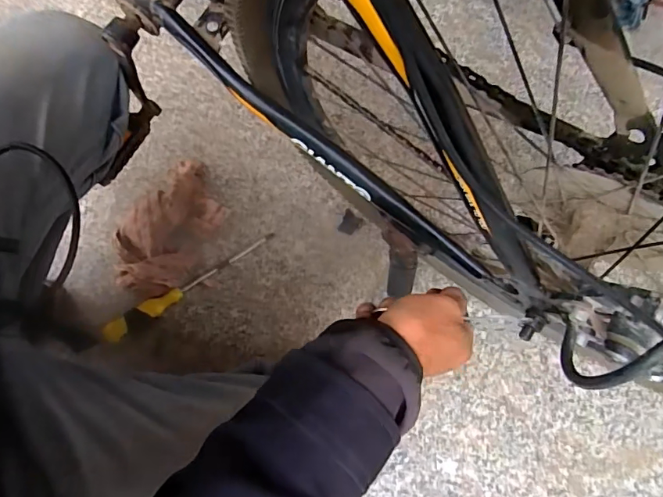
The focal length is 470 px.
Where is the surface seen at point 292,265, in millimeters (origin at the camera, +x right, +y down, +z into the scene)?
(-54, 23, 659)

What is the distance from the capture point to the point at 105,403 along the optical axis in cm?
41.2

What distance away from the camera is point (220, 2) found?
44.4 cm

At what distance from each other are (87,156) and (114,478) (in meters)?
0.294

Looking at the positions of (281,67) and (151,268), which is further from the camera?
(151,268)

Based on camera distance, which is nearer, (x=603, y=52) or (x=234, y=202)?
(x=603, y=52)

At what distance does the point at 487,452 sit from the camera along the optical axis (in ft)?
1.949

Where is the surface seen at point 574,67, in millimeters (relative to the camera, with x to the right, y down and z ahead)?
(382, -285, 746)

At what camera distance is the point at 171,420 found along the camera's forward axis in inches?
16.98

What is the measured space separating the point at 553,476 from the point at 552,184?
416 mm

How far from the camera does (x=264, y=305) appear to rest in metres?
0.649

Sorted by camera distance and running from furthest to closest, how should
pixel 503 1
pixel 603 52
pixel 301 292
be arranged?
pixel 503 1, pixel 301 292, pixel 603 52

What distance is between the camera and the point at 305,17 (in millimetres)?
318

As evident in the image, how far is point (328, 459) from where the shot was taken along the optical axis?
0.272 m

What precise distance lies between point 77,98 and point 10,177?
0.313 ft

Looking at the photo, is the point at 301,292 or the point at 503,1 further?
the point at 503,1

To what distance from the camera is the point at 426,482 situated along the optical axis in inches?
23.05

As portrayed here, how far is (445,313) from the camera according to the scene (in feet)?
1.082

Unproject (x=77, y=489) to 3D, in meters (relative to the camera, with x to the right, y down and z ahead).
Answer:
(-0.189, 0.179, 0.352)

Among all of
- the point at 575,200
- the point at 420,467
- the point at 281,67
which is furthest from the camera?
the point at 420,467

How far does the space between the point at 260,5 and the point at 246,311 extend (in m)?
0.416

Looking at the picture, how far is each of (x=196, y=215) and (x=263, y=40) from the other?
34.2cm

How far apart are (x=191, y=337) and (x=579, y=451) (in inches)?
20.23
